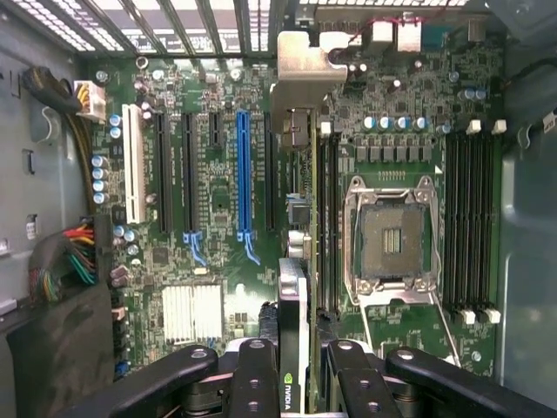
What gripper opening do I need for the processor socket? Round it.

0.08 m.

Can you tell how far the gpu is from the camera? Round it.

0.13 m.

